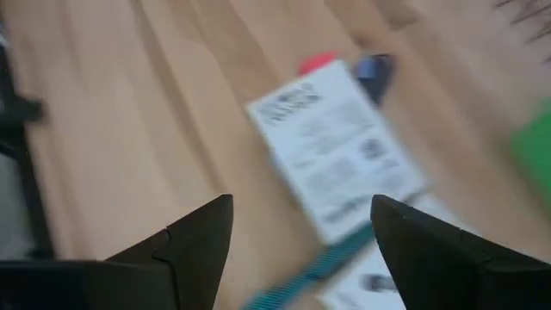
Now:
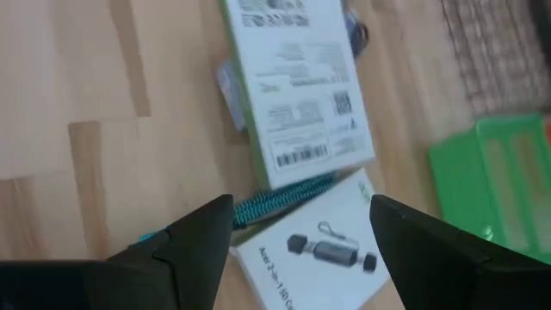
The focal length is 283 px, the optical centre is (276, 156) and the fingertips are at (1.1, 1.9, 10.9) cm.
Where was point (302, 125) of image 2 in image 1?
[340, 183]
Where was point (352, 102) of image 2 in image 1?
[383, 143]
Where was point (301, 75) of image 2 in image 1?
[326, 142]
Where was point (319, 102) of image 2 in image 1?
[349, 158]
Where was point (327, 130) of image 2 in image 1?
[364, 178]
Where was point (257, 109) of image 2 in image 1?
[298, 185]
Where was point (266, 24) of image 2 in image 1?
[285, 116]
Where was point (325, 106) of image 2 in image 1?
[356, 158]
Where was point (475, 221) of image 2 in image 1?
out of view
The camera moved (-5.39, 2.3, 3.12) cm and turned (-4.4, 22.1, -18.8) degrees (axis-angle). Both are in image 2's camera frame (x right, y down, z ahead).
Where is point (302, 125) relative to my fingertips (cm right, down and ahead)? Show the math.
Same point in image 1: (340, 183)
Lens distortion: small
With the camera's turn undone = (340, 183) rotated by (4.4, -22.1, 18.8) degrees = (223, 162)
Shift in x = 223 - 302 = -79 px
Pixels from centre = 223 - 276 = -53 px
Depth = (focal length · move right - pixels from centre · move ahead) / shift = (283 · (-5.39) - (-53) · 3.12) / (-79) = (-1525.37 - (-165.36)) / (-79) = -1360.01 / (-79) = 17.2 cm
Right of the camera = (x - centre x) · depth / focal length = (302 - 276) · 17.2 / 283 = 1.6 cm
Down from the camera = (y - centre y) · depth / focal length = (125 - 156) · 17.2 / 283 = -1.9 cm
Offset = (right, down, depth) - fingertips = (1.6, -1.9, 17.2) - (1.1, 1.9, 10.9) = (0.5, -3.8, 6.3) cm
Would the fingertips close on that exact spot? no
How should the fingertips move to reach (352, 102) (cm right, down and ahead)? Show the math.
Same point in image 1: (383, 143)
Lens distortion: small
With the camera's turn undone = (383, 143) rotated by (4.4, -22.1, 18.8) degrees = (273, 139)
Shift in x = 273 - 352 = -79 px
Pixels from centre = 273 - 276 = -3 px
Depth = (focal length · move right - pixels from centre · move ahead) / shift = (283 · (-5.39) - (-3) · 3.12) / (-79) = (-1525.37 - (-9.36)) / (-79) = -1516.01 / (-79) = 19.2 cm
Right of the camera = (x - centre x) · depth / focal length = (352 - 276) · 19.2 / 283 = 5.2 cm
Down from the camera = (y - centre y) · depth / focal length = (102 - 156) · 19.2 / 283 = -3.7 cm
Offset = (right, down, depth) - fingertips = (5.2, -3.7, 19.2) - (1.1, 1.9, 10.9) = (4.1, -5.6, 8.3) cm
Would the fingertips close on that exact spot? no
